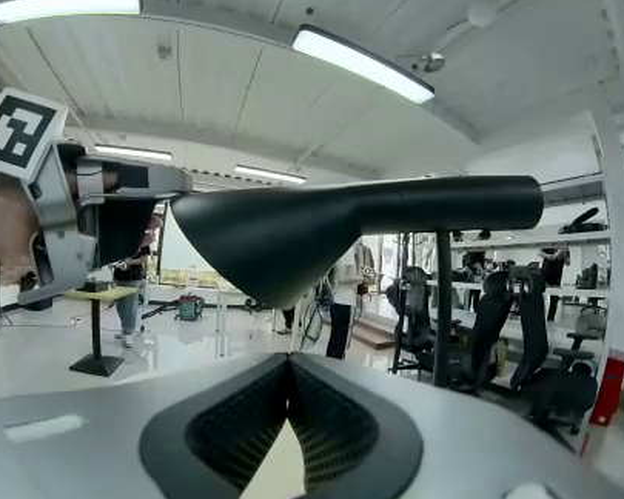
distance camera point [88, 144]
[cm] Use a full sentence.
Seen from the camera, point [88, 144] lies at a depth of 232.8 centimetres.
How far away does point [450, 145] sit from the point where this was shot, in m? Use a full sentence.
From the viewpoint of this photo, point [450, 145] is 2.435 metres away.
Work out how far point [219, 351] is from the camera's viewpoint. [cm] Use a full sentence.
In camera coordinates, point [219, 351] has a depth of 214.0 centimetres.
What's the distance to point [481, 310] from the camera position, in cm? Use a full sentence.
The depth of point [481, 310] is 121.8 centimetres.
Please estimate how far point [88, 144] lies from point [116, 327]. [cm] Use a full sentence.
From point [88, 144] to point [116, 327] it is 266.2 centimetres.
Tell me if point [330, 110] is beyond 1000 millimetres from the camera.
yes
